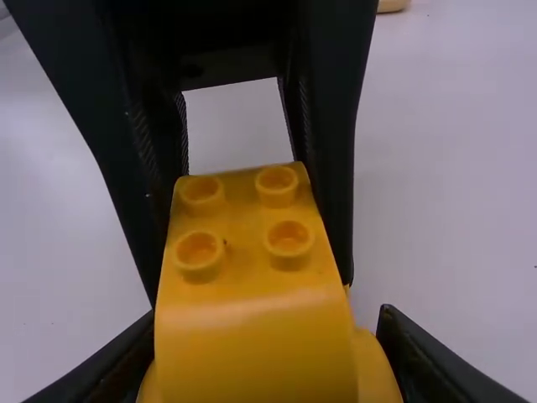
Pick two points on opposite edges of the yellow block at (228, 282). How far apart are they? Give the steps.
Real span ~ 3.5 cm
Opposite edges: (160, 282), (341, 282)
Apparent span = 341 - 160 = 181 px
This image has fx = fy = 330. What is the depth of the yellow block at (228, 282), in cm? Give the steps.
Distance from the camera = focal length * real span / apparent span = 330 * 3.5 / 181 = 6.4 cm
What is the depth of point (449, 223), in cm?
14.0
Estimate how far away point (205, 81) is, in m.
0.117
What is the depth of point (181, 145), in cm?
12.0
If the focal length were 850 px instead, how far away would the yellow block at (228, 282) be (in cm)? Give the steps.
Distance from the camera = focal length * real span / apparent span = 850 * 3.5 / 181 = 16.4 cm
